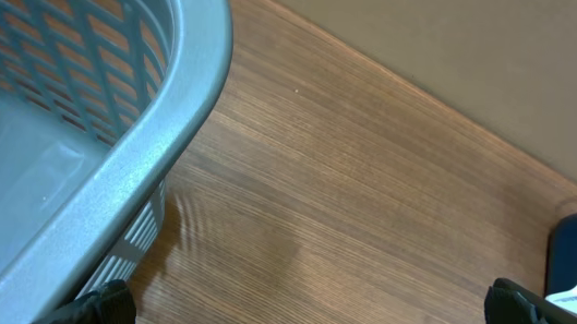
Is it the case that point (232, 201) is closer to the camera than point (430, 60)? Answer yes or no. yes
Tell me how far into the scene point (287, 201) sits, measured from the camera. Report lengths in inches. The z-distance from the camera to point (287, 201) is 15.8 inches.
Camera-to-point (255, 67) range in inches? Point (255, 67) sits 18.0 inches from the camera.
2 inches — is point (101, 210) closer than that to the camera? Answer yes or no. no
